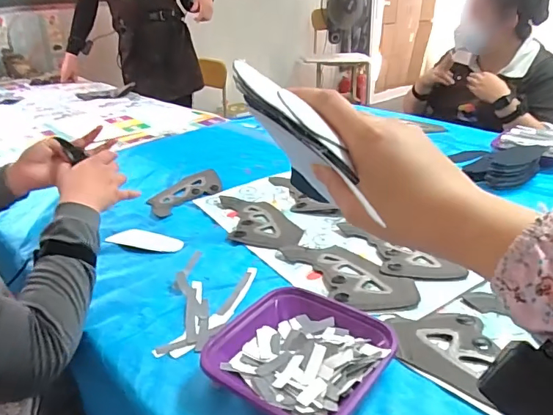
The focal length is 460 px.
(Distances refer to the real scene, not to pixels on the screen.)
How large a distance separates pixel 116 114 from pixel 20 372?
95.9cm

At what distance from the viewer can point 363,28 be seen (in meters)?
2.427

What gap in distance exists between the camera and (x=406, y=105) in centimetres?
137.9

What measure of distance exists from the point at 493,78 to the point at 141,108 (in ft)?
3.174

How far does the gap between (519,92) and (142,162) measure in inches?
36.83

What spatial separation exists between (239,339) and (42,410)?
29.9cm

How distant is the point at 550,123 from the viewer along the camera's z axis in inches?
45.93

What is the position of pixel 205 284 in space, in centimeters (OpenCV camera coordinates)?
(-10.2, 11.0, 66.2)

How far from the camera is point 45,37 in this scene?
160.6 cm

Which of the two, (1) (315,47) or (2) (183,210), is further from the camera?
(1) (315,47)

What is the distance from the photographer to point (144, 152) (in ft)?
3.523

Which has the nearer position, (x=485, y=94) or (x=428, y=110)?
(x=485, y=94)

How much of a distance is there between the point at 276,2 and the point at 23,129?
155.5 centimetres

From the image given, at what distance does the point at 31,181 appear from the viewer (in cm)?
68.4

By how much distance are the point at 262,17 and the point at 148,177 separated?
166.2 centimetres

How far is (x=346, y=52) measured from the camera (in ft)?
7.859

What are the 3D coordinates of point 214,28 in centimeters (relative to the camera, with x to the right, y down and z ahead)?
(-30.6, -88.1, 227.5)

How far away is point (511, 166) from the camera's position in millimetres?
880

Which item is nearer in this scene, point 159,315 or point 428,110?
point 159,315

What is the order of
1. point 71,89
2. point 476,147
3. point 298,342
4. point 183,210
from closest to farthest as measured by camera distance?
point 298,342 → point 183,210 → point 476,147 → point 71,89

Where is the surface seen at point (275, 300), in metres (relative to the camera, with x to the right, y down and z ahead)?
(-0.001, 0.117, 0.578)

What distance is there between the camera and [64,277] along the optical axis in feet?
1.814

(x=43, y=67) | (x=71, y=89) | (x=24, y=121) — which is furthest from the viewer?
(x=43, y=67)
